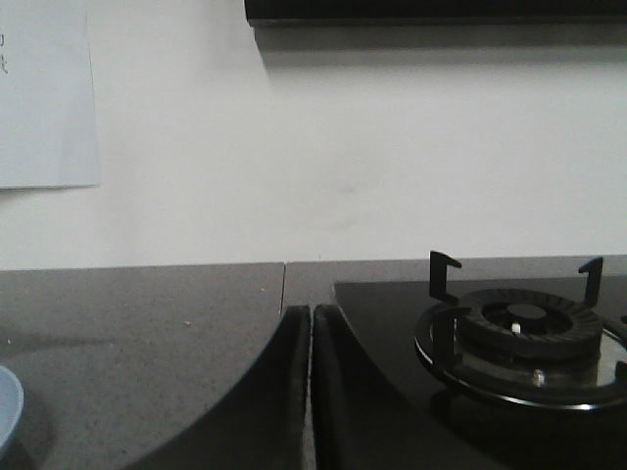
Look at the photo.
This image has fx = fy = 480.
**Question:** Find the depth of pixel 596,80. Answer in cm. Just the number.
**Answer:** 62.2

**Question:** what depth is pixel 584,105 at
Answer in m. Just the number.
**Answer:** 0.630

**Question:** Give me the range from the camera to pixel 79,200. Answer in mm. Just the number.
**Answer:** 638

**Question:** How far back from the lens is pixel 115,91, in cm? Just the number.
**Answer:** 60.6

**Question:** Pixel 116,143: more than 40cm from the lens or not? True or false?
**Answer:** true

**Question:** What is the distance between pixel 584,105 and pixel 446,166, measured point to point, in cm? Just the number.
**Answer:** 18.9

